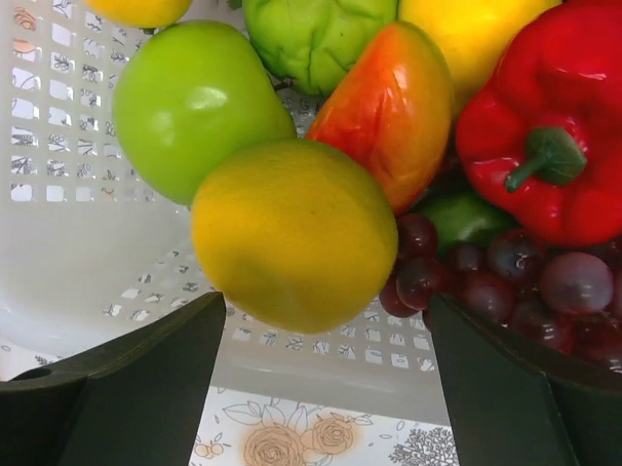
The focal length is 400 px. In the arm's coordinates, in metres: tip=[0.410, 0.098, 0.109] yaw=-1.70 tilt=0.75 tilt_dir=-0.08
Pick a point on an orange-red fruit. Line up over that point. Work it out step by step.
Orange-red fruit: at (395, 108)
Going straight down, the gripper lands at: (325, 302)
Gap right in the image ≈ 0.026 m
Gap up in the image ≈ 0.072 m
Image right, in the arm's axes = (cos(yaw), sin(yaw)) = (cos(-1.70), sin(-1.70)) = (-0.129, -0.992)
Image up, in the arm's axes = (-sin(yaw), cos(yaw)) = (0.992, -0.129)
Move = gap right * image right + gap up * image up = 0.026 * (-0.129, -0.992) + 0.072 * (0.992, -0.129) = (0.068, -0.035) m
Goal = tip + move = (0.410, 0.098) + (0.068, -0.035) = (0.478, 0.063) m
Distance to move = sqrt(0.068^2 + (-0.035)^2) = 0.076 m
Lined up already (within 0.02 m)? 0.076 >= 0.02, so no
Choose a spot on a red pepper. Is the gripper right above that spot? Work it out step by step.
Red pepper: at (559, 113)
Going straight down, the gripper lands at: (325, 302)
Gap right in the image ≈ 0.076 m
Gap up in the image ≈ 0.065 m
Image right, in the arm's axes = (cos(yaw), sin(yaw)) = (cos(-1.70), sin(-1.70)) = (-0.129, -0.992)
Image up, in the arm's axes = (-sin(yaw), cos(yaw)) = (0.992, -0.129)
Move = gap right * image right + gap up * image up = 0.076 * (-0.129, -0.992) + 0.065 * (0.992, -0.129) = (0.055, -0.084) m
Goal = tip + move = (0.410, 0.098) + (0.055, -0.084) = (0.465, 0.014) m
Distance to move = sqrt(0.055^2 + (-0.084)^2) = 0.100 m
Lined up (within 0.02 m)? 0.100 >= 0.02, so no
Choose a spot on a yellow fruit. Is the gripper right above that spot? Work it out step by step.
Yellow fruit: at (296, 234)
Going straight down, the gripper lands at: (325, 302)
Gap right in the image ≈ -0.008 m
Gap up in the image ≈ 0.027 m
Image right, in the arm's axes = (cos(yaw), sin(yaw)) = (cos(-1.70), sin(-1.70)) = (-0.129, -0.992)
Image up, in the arm's axes = (-sin(yaw), cos(yaw)) = (0.992, -0.129)
Move = gap right * image right + gap up * image up = -0.008 * (-0.129, -0.992) + 0.027 * (0.992, -0.129) = (0.028, 0.004) m
Goal = tip + move = (0.410, 0.098) + (0.028, 0.004) = (0.438, 0.102) m
Distance to move = sqrt(0.028^2 + 0.004^2) = 0.028 m
Lined up (within 0.02 m)? 0.028 >= 0.02, so no
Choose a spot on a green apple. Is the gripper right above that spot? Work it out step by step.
Green apple: at (195, 104)
Going straight down, the gripper lands at: (325, 302)
Gap right in the image ≈ -0.050 m
Gap up in the image ≈ 0.073 m
Image right, in the arm's axes = (cos(yaw), sin(yaw)) = (cos(-1.70), sin(-1.70)) = (-0.129, -0.992)
Image up, in the arm's axes = (-sin(yaw), cos(yaw)) = (0.992, -0.129)
Move = gap right * image right + gap up * image up = -0.050 * (-0.129, -0.992) + 0.073 * (0.992, -0.129) = (0.079, 0.040) m
Goal = tip + move = (0.410, 0.098) + (0.079, 0.040) = (0.489, 0.138) m
Distance to move = sqrt(0.079^2 + 0.040^2) = 0.089 m
Lined up (within 0.02 m)? 0.089 >= 0.02, so no
